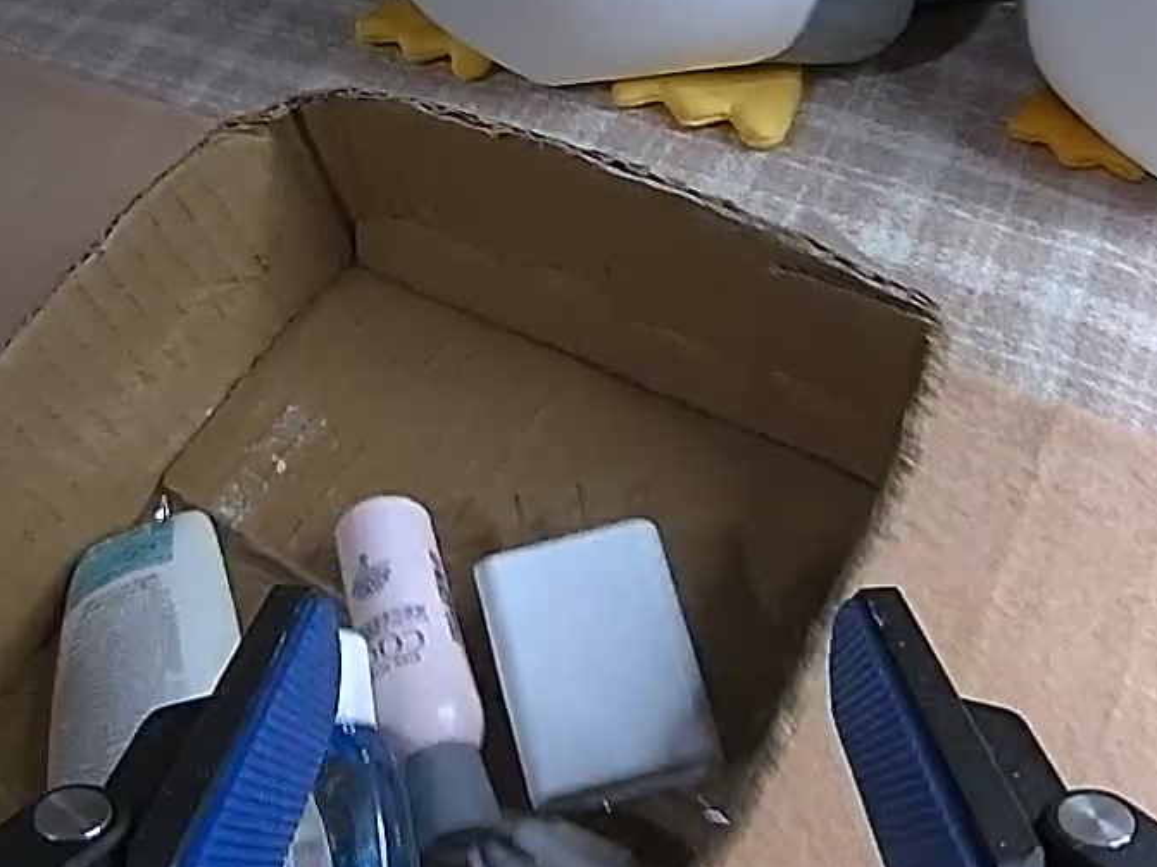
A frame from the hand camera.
How wide is the white charger from the gripper's point of view?
=> about 3 cm
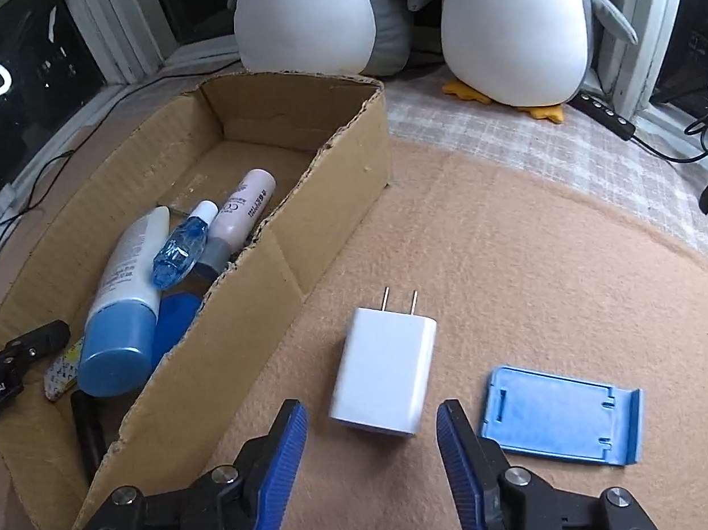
How wide is the white plug charger from the gripper's point of view?
=> about 3 cm
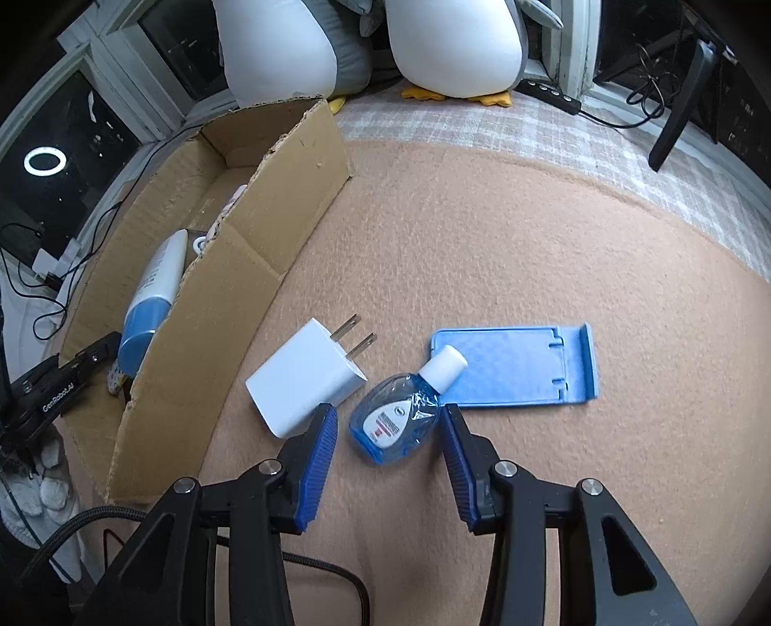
How wide is the small blue eye-drop bottle from the gripper's point of view?
=> about 3 cm
